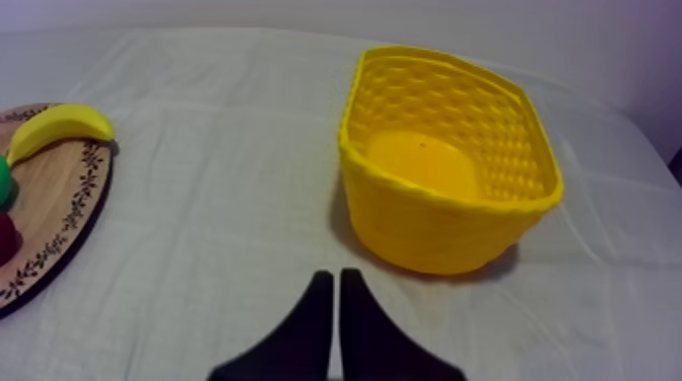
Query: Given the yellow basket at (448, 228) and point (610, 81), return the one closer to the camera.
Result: The yellow basket at (448, 228).
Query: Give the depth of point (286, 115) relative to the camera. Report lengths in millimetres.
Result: 437 mm.
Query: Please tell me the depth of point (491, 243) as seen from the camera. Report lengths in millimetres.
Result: 277 mm.
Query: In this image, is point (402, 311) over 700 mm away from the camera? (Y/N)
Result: N.
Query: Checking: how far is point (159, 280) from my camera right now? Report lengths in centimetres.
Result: 26.7 cm.
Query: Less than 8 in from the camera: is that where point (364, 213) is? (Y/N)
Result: N.
